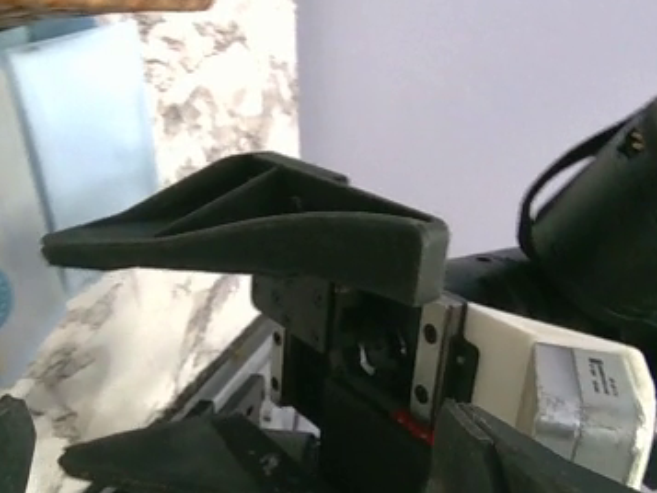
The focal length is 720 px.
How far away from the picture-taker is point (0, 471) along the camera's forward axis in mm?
127

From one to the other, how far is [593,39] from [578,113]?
61mm

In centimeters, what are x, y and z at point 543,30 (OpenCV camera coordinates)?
(18.4, -18.4, 66.4)

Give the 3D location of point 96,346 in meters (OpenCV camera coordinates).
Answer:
(-0.106, 0.046, 0.318)

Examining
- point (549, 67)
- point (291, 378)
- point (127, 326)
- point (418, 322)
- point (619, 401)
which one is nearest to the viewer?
point (619, 401)

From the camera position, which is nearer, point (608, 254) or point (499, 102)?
point (608, 254)

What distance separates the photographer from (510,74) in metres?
0.68

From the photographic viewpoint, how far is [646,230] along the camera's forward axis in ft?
0.75

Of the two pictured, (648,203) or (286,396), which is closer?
(648,203)

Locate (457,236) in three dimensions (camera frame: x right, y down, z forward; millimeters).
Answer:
(122, -8, 712)

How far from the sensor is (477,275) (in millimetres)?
261

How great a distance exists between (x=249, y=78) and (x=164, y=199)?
1.039ft

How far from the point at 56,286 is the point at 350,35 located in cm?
49.1

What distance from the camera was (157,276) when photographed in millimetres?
382

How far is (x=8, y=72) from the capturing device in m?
0.24

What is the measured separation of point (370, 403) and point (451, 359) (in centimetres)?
3.6

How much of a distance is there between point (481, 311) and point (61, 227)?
0.16m

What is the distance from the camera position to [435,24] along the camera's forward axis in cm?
67.8

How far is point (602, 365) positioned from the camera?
0.17 m

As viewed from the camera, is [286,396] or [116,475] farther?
[286,396]

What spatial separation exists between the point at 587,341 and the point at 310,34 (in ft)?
1.85

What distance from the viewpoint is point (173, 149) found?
0.41m

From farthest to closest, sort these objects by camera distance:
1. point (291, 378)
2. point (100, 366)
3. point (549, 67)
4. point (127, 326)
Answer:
point (549, 67) > point (127, 326) > point (100, 366) > point (291, 378)
